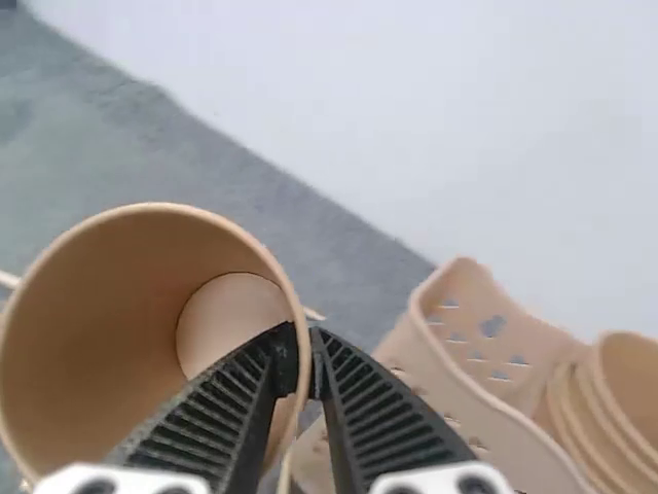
Comparing point (x=523, y=310) and point (x=393, y=218), the more distant object is point (x=393, y=218).
Point (x=629, y=261) sits 17.9 in from the camera.
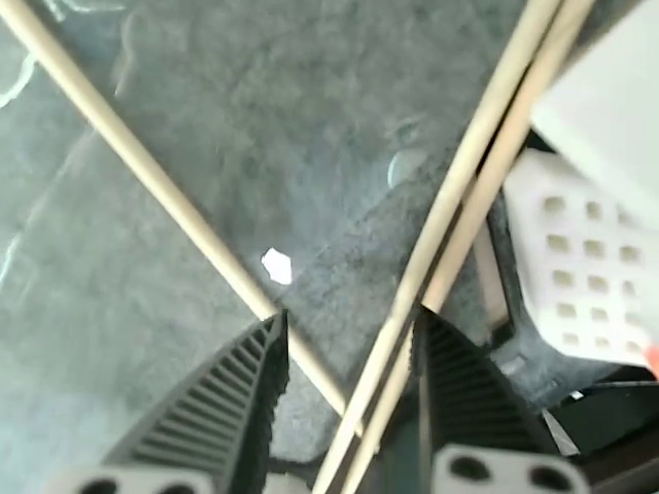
Comparing the single chopstick near (x=155, y=180) and point (x=186, y=312), the more distant object is point (x=186, y=312).
Point (x=347, y=78) sits 4.3 in from the camera.
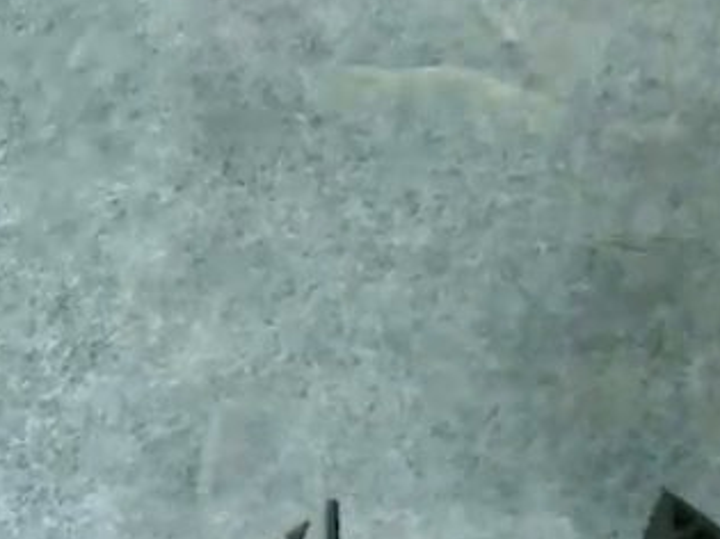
Point (x=174, y=423) sits 7.0 in from the camera.
